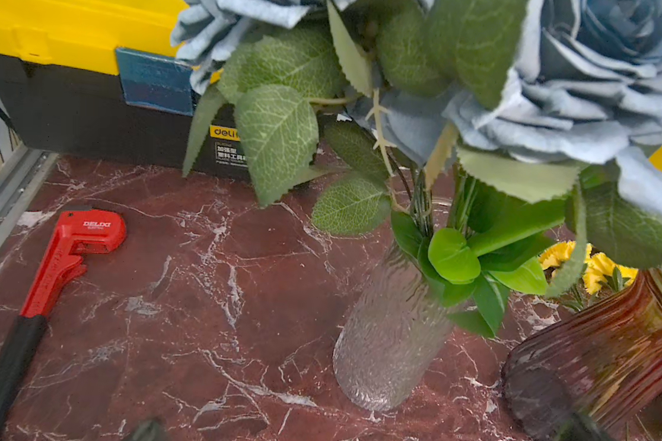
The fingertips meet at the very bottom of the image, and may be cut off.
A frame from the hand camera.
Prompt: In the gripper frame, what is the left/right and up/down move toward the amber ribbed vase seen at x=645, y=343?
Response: right 20.4 cm / down 12.6 cm

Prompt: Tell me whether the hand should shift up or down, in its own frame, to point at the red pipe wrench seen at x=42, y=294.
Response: down

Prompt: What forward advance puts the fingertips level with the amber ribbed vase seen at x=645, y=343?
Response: approx. 15.2 cm

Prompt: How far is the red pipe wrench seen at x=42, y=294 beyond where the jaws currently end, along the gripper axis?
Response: approx. 21.9 cm

